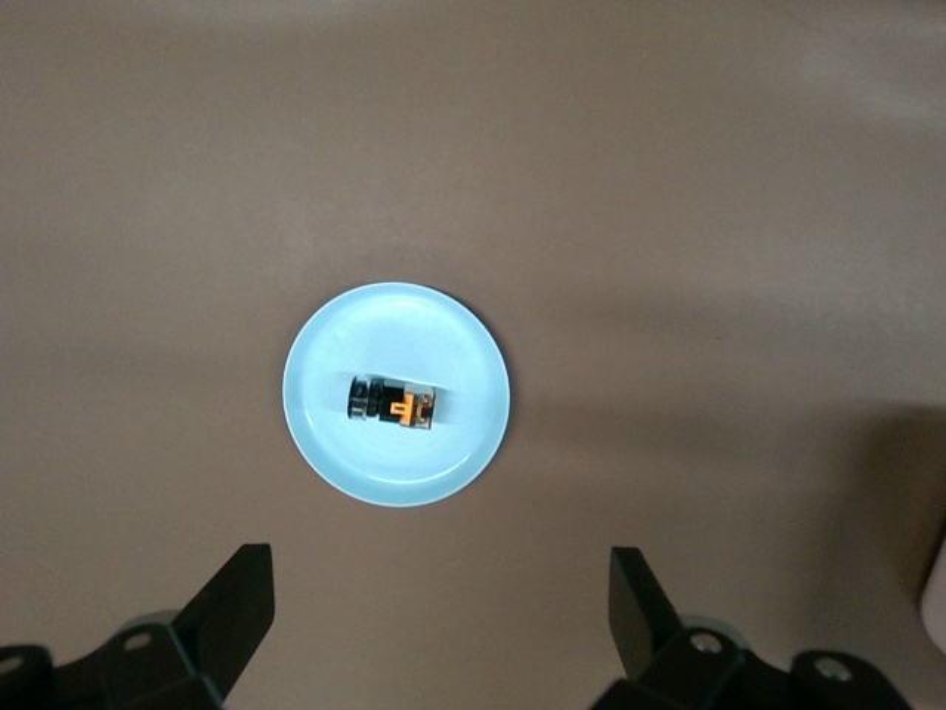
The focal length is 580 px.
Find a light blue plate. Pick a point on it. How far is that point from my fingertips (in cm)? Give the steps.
Where the fingertips would meet: at (441, 578), depth ~ 16.4 cm
Light blue plate: at (402, 332), depth ~ 46.8 cm
Forward = object depth - fingertip depth = 46.8 - 16.4 = 30.4 cm
Right of the fingertips ~ -5.1 cm
Down from the fingertips ~ -8.6 cm
Straight-line distance = sqrt(forward**2 + right**2 + down**2) = sqrt(30.4**2 + (-5.1)**2 + (-8.6)**2) = 32.0 cm
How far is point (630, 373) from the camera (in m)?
0.468
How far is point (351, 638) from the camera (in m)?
0.519
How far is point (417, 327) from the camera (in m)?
0.467
